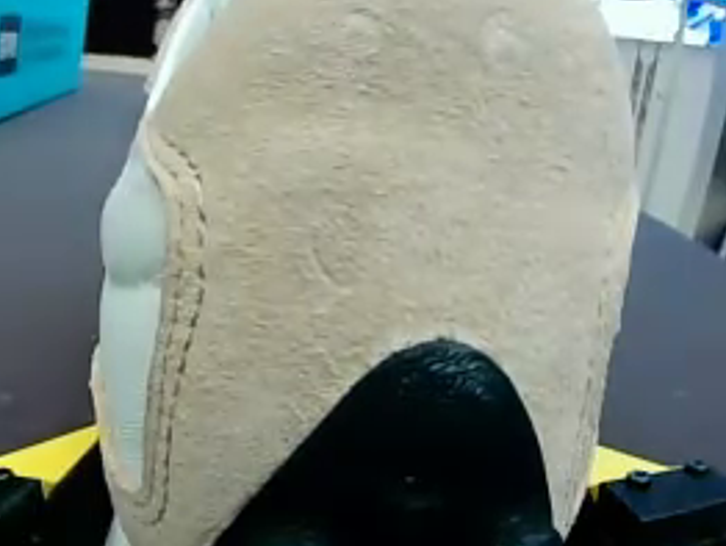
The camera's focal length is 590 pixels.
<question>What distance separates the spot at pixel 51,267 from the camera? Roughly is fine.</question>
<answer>That's 22 cm.</answer>
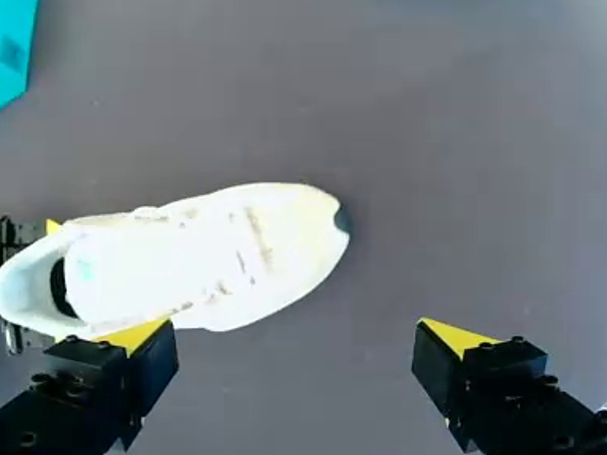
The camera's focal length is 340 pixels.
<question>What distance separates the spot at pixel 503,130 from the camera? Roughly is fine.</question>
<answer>That's 29 cm.</answer>
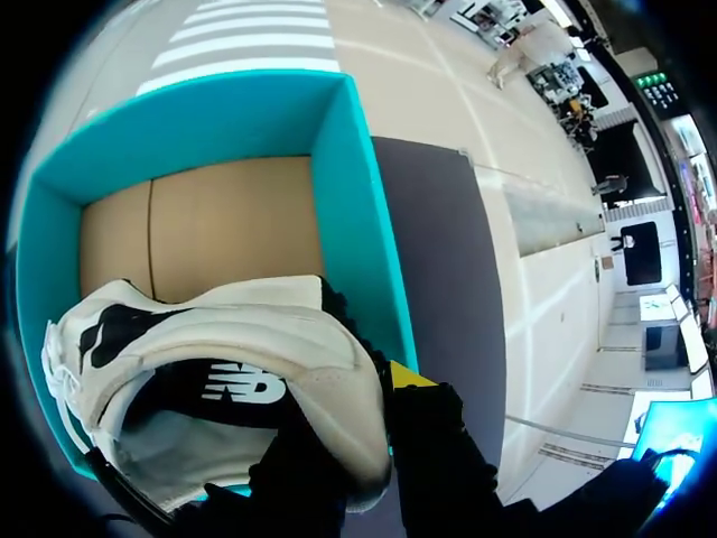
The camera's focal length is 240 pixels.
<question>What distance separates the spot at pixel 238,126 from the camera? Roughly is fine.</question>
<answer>That's 16 cm.</answer>
